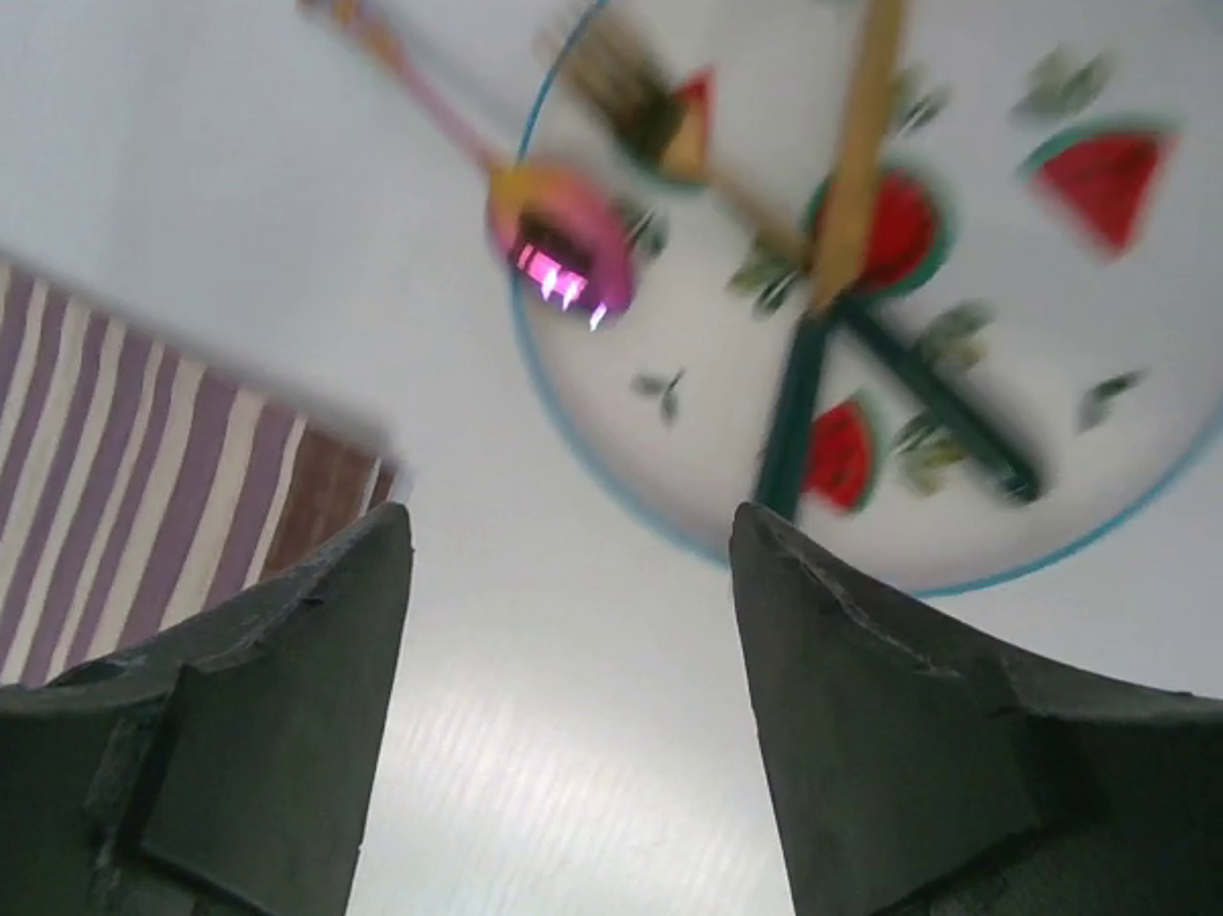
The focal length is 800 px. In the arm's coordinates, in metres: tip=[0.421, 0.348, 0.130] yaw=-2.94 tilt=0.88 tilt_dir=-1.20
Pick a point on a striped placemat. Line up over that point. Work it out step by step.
Striped placemat: at (112, 487)
Where the gripper would land: (638, 467)
Offset right in the picture ≈ -0.200 m
Offset up in the picture ≈ -0.011 m
Picture right, in the arm's axes = (cos(yaw), sin(yaw)) = (cos(-2.94), sin(-2.94)) = (-0.980, -0.200)
Picture up, in the arm's axes = (-sin(yaw), cos(yaw)) = (0.200, -0.980)
Move = offset right · picture right + offset up · picture up = -0.200 · (-0.980, -0.200) + (-0.011) · (0.200, -0.980) = (0.194, 0.051) m
Target = tip + move = (0.421, 0.348) + (0.194, 0.051) = (0.615, 0.399) m
Distance to move = √(0.194² + 0.051²) = 0.201 m
Lined up before the move (within 0.02 m)? 0.201 ≥ 0.02, so no
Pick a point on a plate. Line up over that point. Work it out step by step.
Plate: at (1049, 224)
Where the gripper would land: (638, 467)
Offset right in the picture ≈ 0.119 m
Offset up in the picture ≈ 0.073 m
Picture right, in the arm's axes = (cos(yaw), sin(yaw)) = (cos(-2.94), sin(-2.94)) = (-0.980, -0.200)
Picture up, in the arm's axes = (-sin(yaw), cos(yaw)) = (0.200, -0.980)
Move = offset right · picture right + offset up · picture up = 0.119 · (-0.980, -0.200) + 0.073 · (0.200, -0.980) = (-0.102, -0.095) m
Target = tip + move = (0.421, 0.348) + (-0.102, -0.095) = (0.319, 0.253) m
Distance to move = √((-0.102)² + (-0.095)²) = 0.139 m
Lined up before the move (within 0.02 m)? 0.139 ≥ 0.02, so no
